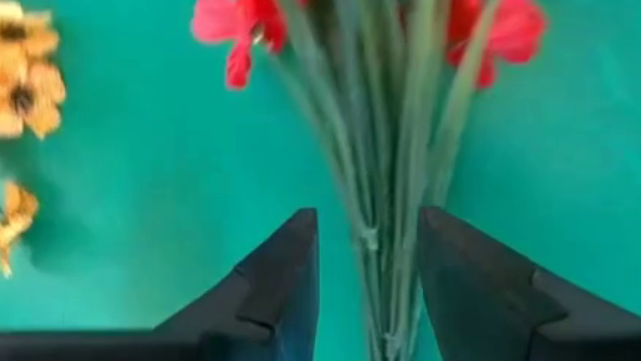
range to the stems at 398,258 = 15.1 cm
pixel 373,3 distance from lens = 14.5 cm
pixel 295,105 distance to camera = 16.6 cm
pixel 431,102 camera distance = 14.8 cm
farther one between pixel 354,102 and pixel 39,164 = Pixel 39,164
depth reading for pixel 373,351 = 15.6 cm
